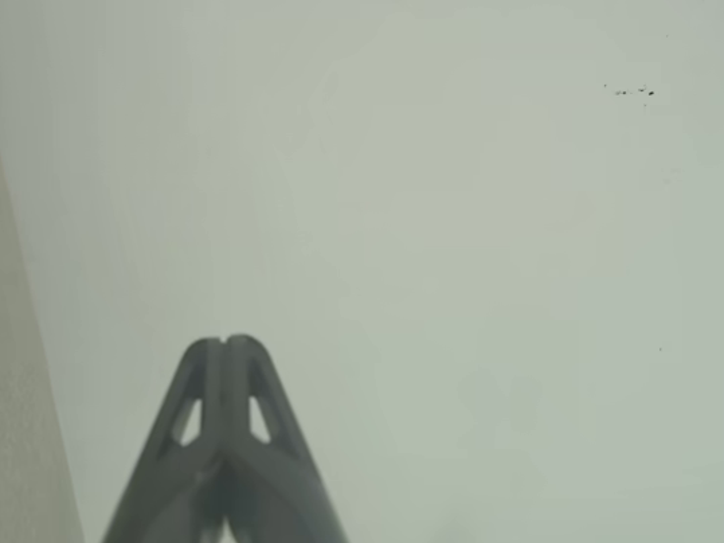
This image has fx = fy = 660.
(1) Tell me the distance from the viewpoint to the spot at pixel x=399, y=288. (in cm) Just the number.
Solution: 69.8
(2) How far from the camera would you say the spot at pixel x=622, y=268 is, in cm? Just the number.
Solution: 72.0
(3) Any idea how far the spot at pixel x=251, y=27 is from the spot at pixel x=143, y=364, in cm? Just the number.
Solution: 38.3
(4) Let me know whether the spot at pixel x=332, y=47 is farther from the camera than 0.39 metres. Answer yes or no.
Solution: Yes.
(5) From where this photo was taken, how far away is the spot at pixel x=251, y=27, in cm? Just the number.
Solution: 54.6
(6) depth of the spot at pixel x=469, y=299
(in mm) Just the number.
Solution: 716
